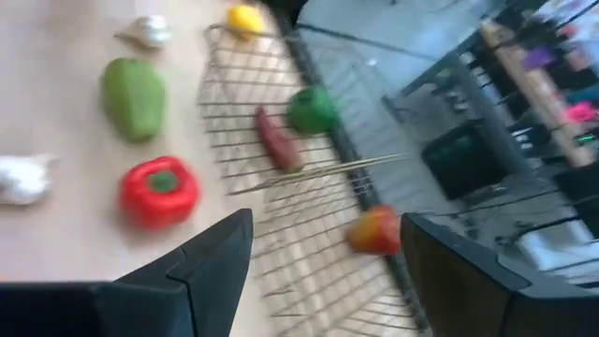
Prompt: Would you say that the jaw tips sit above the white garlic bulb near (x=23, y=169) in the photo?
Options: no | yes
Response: no

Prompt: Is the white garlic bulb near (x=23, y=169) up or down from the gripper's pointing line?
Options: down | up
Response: down

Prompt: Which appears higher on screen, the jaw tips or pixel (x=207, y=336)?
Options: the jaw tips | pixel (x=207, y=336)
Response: the jaw tips

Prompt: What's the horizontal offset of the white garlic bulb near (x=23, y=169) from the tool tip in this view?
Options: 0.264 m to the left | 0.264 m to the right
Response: 0.264 m to the left

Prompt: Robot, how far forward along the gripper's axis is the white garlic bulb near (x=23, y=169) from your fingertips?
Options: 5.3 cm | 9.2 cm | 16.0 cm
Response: 16.0 cm

